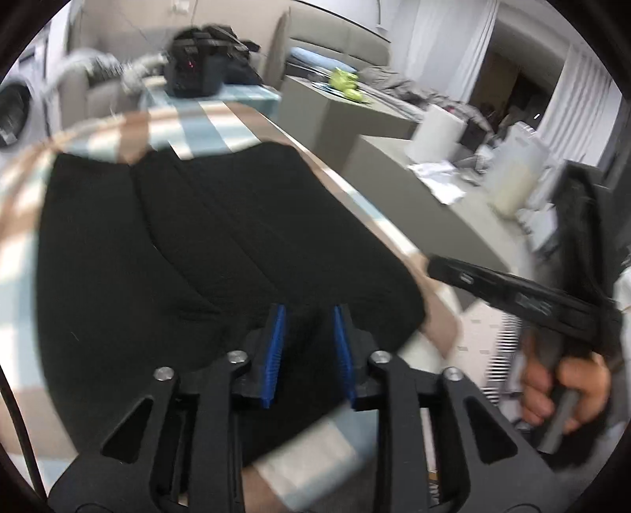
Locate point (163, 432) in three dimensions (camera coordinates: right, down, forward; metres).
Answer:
(-0.039, 0.049, 0.043)

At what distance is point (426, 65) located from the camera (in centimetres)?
258.5

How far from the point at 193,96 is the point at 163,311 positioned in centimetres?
99.3

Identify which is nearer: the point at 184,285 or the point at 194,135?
the point at 184,285

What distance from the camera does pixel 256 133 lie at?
470 mm

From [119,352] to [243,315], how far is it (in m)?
0.109

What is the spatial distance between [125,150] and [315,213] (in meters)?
0.365

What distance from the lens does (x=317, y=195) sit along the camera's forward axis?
29.6 centimetres

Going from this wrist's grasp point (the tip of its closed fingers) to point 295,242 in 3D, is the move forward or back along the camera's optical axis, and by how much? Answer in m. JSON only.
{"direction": "forward", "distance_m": 0.118}

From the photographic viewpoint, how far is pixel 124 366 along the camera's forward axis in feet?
0.416

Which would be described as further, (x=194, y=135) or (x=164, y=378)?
(x=194, y=135)

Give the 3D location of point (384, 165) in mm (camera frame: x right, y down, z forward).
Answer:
(146, -162, 429)

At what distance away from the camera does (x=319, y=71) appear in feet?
6.689

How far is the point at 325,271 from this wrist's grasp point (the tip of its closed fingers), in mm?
104

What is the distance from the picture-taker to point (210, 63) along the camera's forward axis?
2.352 ft

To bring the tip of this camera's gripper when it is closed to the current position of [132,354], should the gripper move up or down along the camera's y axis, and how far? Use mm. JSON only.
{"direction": "down", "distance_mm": 42}

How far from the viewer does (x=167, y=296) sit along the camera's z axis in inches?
6.83

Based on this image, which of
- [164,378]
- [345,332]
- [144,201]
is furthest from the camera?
[144,201]

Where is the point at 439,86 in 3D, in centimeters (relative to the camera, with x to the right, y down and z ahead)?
(204.6, -255.1, 275.7)

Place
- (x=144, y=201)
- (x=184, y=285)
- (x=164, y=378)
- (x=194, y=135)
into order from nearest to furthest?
(x=164, y=378) < (x=184, y=285) < (x=144, y=201) < (x=194, y=135)

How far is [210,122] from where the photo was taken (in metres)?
0.460

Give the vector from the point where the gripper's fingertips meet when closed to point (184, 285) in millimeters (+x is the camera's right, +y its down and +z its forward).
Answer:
(-104, -5, 57)

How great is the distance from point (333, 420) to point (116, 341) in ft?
0.604

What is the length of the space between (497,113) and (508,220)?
11.972 feet

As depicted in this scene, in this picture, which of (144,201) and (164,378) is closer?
(164,378)

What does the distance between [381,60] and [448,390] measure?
4.207m

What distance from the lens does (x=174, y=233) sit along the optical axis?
21.8cm
